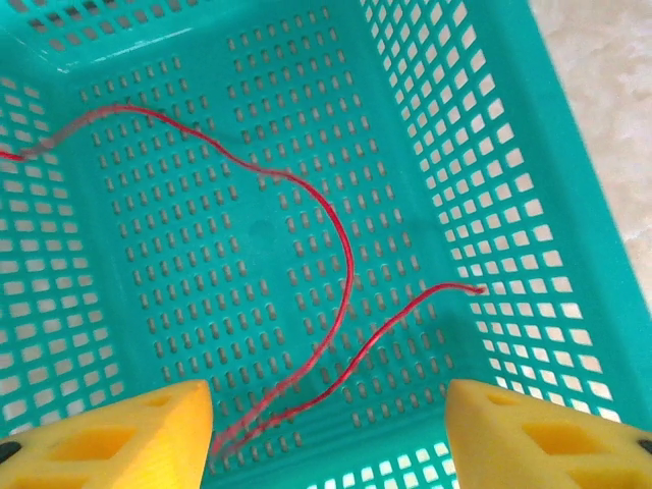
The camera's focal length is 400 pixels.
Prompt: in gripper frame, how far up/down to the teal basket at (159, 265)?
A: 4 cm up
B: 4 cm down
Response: B

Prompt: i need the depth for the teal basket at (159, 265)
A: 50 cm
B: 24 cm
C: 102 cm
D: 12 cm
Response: B

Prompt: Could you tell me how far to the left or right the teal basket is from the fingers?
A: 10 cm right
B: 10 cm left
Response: B

